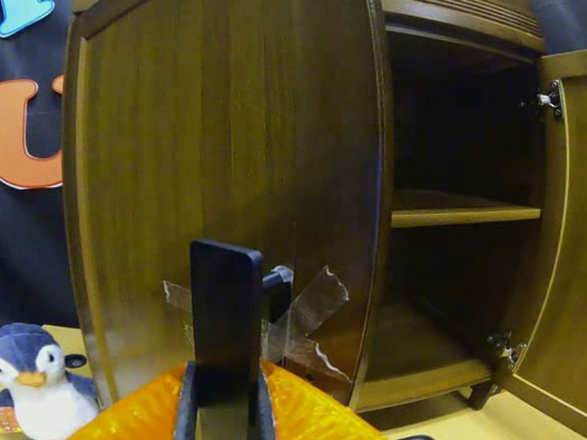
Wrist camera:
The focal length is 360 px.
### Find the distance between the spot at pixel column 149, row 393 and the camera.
about 10.4 cm

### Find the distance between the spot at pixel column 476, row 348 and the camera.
about 48.0 cm

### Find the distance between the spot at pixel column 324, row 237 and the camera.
about 13.8 cm

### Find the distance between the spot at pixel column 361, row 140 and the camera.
about 12.4 cm

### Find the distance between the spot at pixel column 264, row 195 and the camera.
about 14.9 cm

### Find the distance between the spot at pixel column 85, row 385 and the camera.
about 36.6 cm

